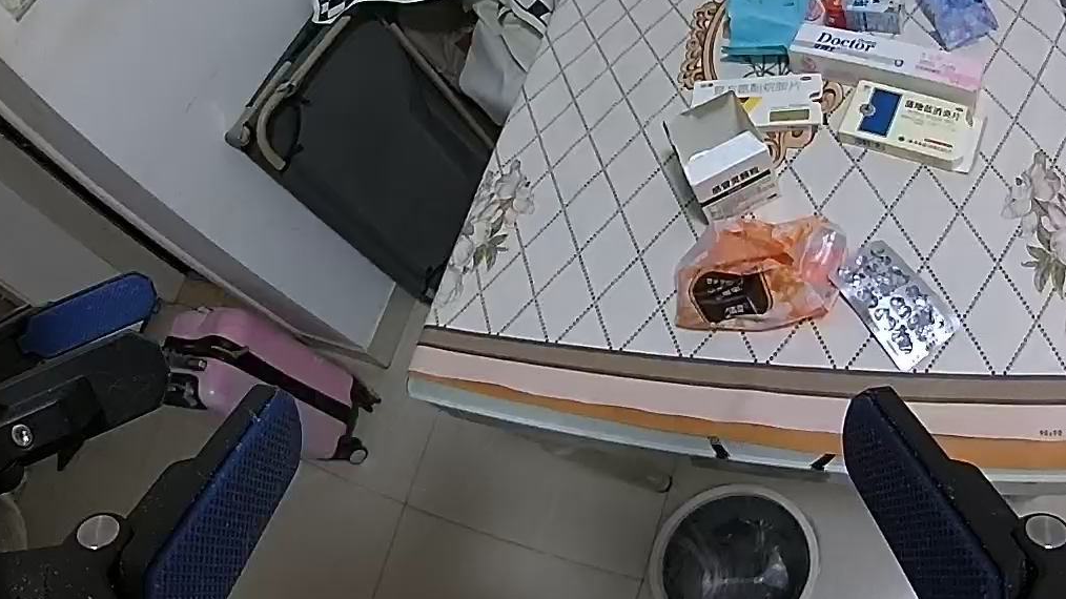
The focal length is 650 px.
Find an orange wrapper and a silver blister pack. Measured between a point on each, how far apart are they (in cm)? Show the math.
Orange wrapper: at (753, 275), depth ≈ 49.8 cm
Silver blister pack: at (893, 304), depth ≈ 47.2 cm
Gap in the image plane ≈ 11.7 cm
Depth gap = 49.8 - 47.2 = 2.6 cm
Total distance = sqrt(gap in the image plane^2 + depth gap^2) = sqrt(11.7^2 + 2.6^2) = 12.0 cm
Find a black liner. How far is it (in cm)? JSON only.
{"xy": [733, 565], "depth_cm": 94.6}
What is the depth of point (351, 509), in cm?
135.4
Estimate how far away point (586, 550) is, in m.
1.120
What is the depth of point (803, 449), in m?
0.446
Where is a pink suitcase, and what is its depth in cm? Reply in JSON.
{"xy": [261, 364], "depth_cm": 120.7}
